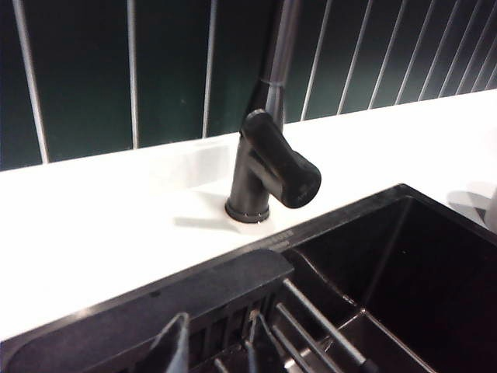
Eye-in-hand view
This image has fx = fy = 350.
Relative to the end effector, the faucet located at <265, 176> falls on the right.
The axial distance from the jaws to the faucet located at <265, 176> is 21 centimeters.
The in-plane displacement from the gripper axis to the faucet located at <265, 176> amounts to 2 centimeters to the right and 6 centimeters down.
